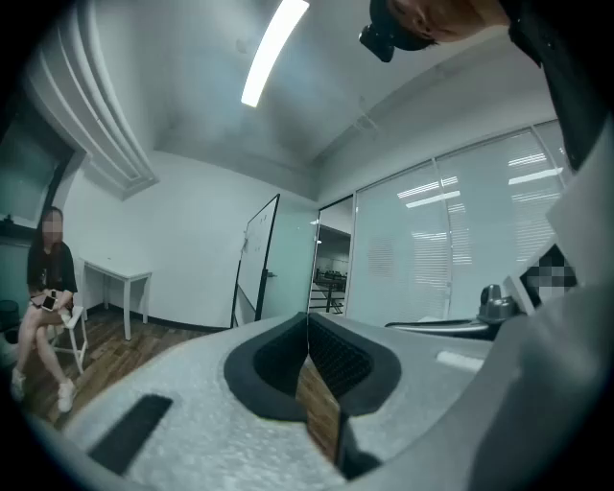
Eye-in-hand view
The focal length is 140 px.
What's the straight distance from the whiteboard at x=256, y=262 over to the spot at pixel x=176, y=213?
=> around 5.5 ft
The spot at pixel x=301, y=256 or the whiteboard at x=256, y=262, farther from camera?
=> the spot at pixel x=301, y=256
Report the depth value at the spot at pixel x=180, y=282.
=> around 5.3 ft
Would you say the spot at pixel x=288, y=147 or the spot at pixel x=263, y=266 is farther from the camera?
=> the spot at pixel x=288, y=147
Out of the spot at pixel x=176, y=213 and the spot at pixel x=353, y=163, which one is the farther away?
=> the spot at pixel x=353, y=163
